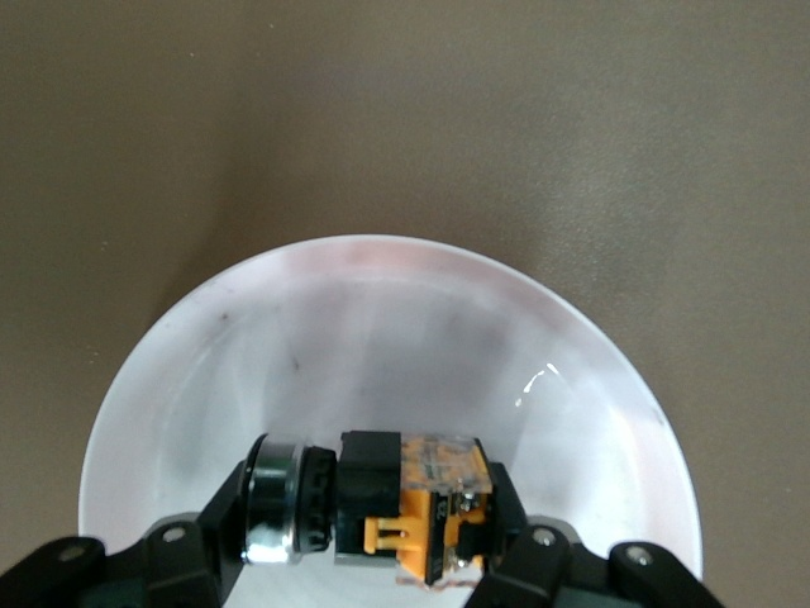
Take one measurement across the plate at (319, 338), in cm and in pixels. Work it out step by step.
Actual size ≈ 16.3 cm
Edges: (112, 387), (661, 410)
Apparent size = √((661 - 112)² + (410 - 387)²) = 549 px
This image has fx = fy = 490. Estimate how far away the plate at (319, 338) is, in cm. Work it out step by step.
Distance from the camera = focal length × actual size / apparent size = 490 × 16.3 / 549 = 14.5 cm
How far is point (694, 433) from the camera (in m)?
0.150
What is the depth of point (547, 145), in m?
0.149
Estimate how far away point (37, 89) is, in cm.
16.9
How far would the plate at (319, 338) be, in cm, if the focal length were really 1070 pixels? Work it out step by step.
Distance from the camera = focal length × actual size / apparent size = 1070 × 16.3 / 549 = 31.8 cm
